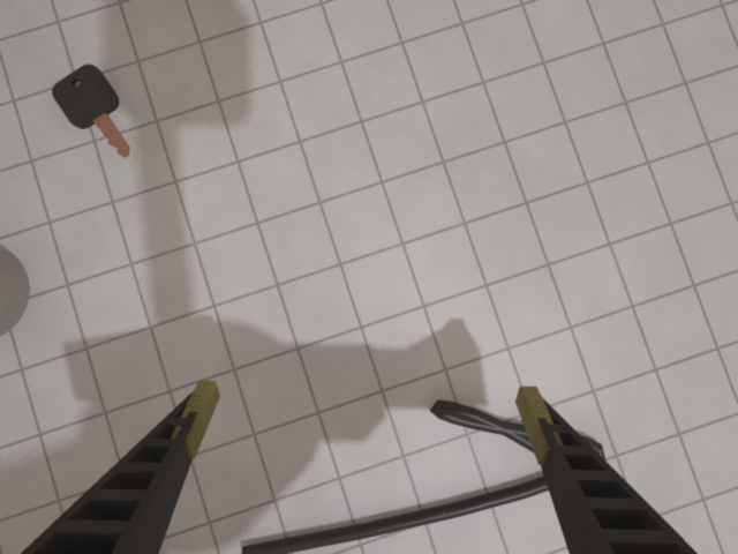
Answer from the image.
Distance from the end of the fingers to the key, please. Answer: 18.7 centimeters
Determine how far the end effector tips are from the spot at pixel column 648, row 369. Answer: 14.0 centimeters
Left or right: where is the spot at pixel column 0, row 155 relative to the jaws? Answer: left
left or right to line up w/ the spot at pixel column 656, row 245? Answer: right
